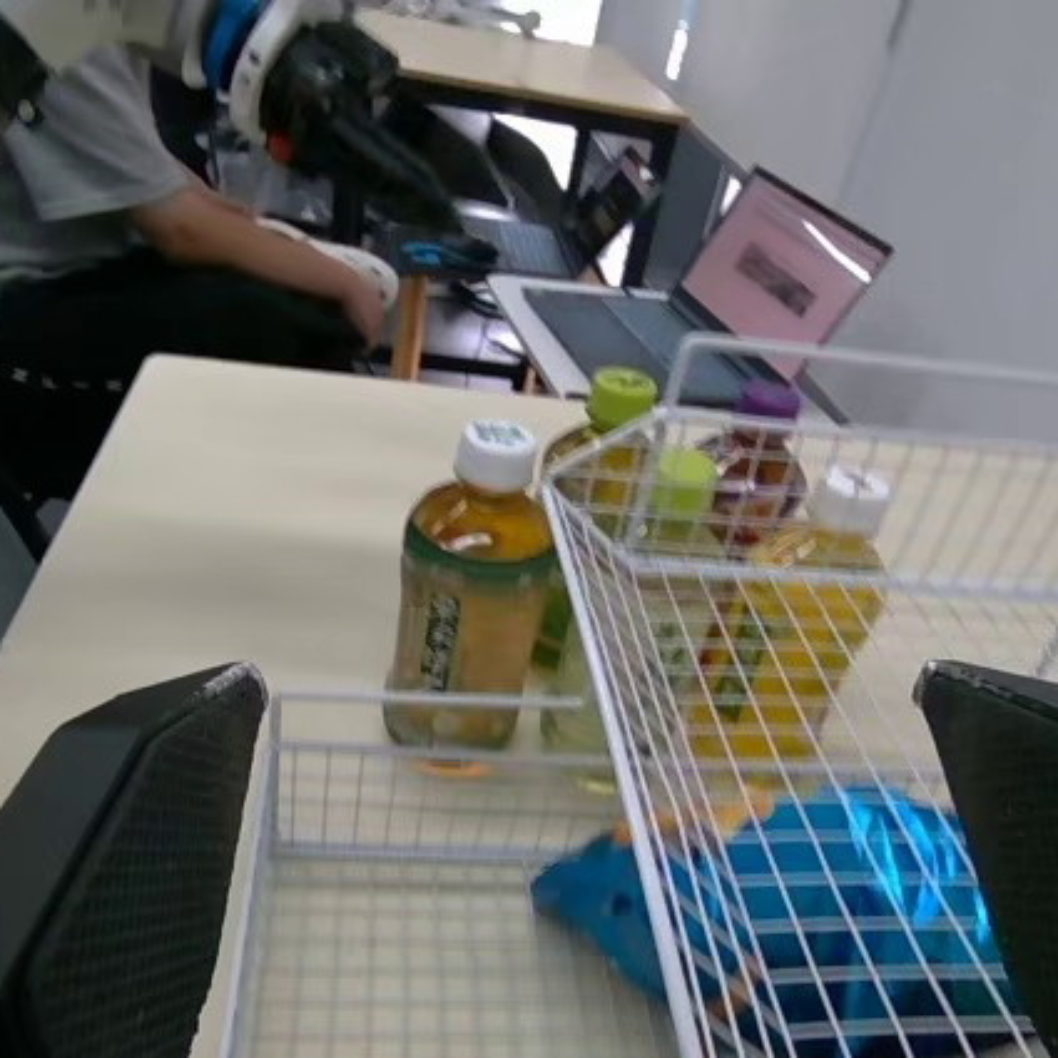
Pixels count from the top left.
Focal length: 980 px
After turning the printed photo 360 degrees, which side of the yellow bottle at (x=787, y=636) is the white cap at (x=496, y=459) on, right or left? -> Left.
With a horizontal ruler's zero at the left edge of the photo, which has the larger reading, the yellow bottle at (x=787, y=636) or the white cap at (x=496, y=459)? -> The yellow bottle.
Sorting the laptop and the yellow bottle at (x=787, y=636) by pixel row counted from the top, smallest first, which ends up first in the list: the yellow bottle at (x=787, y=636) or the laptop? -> The laptop.
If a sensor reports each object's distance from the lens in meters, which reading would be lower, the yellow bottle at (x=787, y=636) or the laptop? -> The yellow bottle.
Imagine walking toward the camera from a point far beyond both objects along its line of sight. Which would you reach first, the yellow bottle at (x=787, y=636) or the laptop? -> The laptop.
